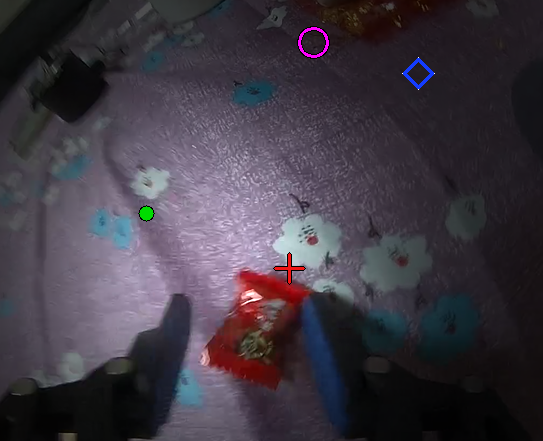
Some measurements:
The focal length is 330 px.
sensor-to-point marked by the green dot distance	18.1cm
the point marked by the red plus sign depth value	13.7cm
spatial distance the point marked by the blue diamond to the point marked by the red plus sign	11.5cm
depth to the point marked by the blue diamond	14.2cm
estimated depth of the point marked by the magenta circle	17.6cm
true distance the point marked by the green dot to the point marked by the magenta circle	14.1cm
